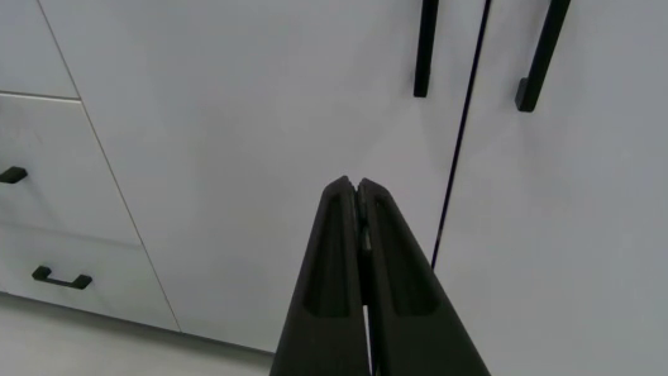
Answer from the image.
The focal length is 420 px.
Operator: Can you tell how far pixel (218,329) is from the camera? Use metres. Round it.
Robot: approx. 0.66 metres
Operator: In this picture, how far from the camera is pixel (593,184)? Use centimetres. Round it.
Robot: approx. 35 centimetres
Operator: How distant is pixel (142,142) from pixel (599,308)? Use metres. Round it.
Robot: approx. 0.53 metres
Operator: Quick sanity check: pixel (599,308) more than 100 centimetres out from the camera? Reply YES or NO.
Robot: NO
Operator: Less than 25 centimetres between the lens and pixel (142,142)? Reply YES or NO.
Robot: NO
